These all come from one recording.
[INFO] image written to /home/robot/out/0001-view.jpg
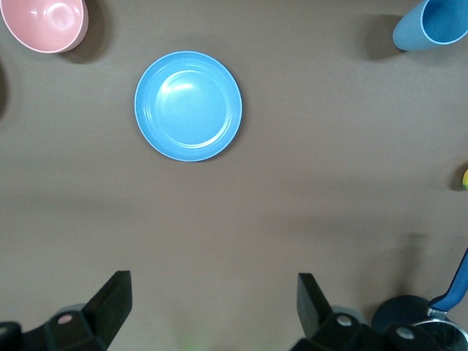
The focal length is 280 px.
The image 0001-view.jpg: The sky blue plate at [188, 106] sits 43 centimeters from the gripper's fingertips.
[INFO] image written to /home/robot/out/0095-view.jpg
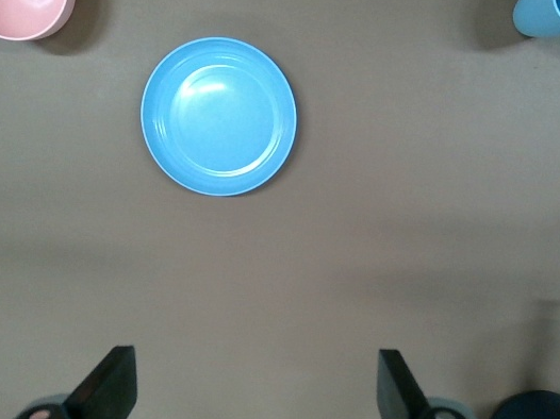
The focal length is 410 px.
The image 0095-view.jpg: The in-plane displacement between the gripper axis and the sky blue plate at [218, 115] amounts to 8 centimeters to the left and 14 centimeters up.
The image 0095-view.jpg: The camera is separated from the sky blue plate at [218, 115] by 54 centimeters.
